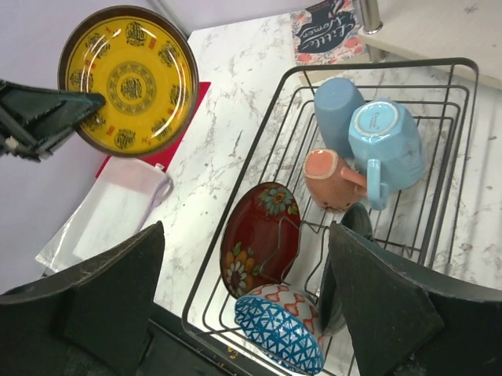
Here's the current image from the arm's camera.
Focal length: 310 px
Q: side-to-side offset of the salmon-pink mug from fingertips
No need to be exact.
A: 4 in to the right
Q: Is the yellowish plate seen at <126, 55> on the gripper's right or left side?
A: left
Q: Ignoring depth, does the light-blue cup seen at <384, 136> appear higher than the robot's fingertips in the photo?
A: yes
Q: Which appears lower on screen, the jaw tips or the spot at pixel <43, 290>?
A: the spot at pixel <43, 290>
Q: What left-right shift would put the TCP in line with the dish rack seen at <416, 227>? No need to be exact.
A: 9 in to the right
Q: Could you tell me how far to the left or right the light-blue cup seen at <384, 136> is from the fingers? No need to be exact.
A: 6 in to the right
